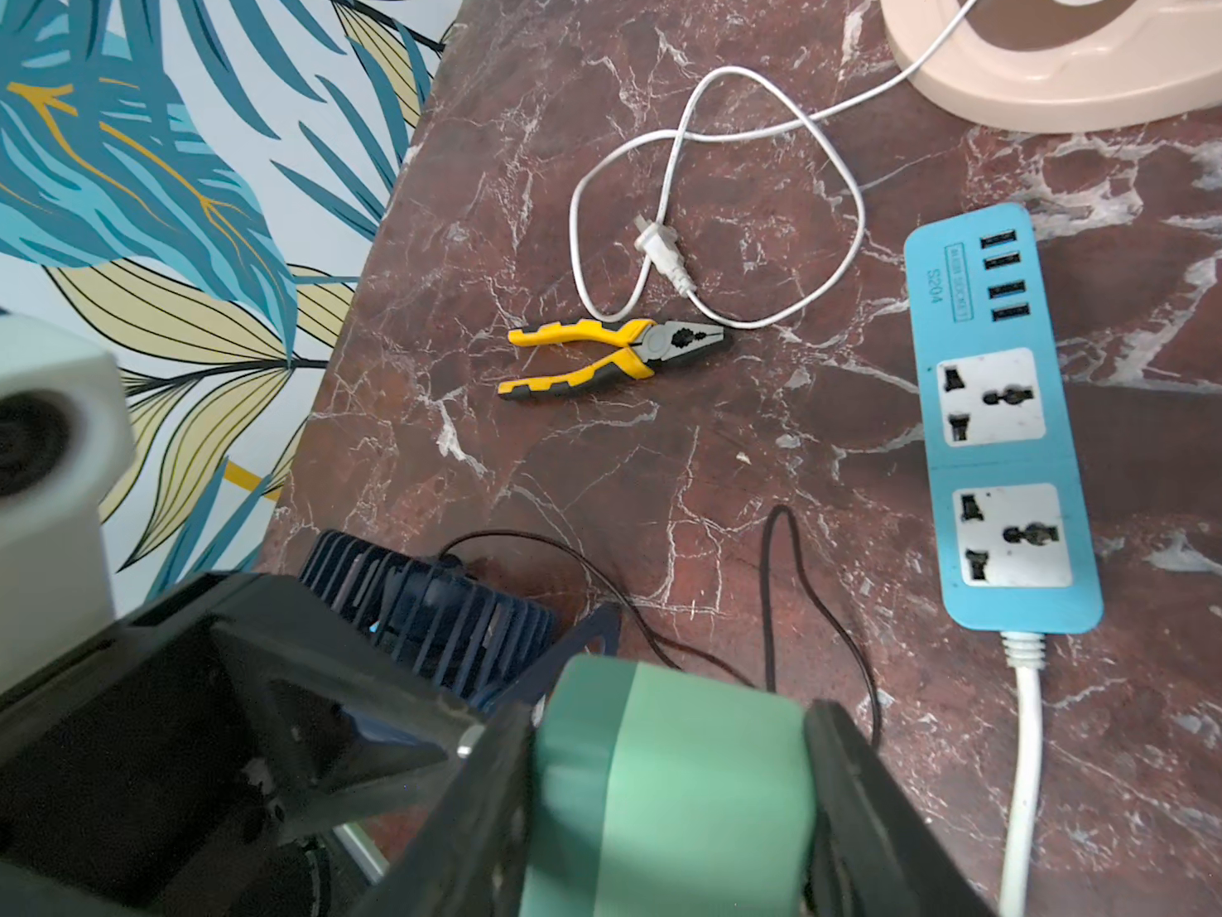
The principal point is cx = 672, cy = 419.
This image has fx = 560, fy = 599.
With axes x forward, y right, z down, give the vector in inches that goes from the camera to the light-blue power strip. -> (7.9, 5.0, 2.2)
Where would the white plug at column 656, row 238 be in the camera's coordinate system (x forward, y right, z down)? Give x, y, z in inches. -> (13.7, -0.3, -3.9)
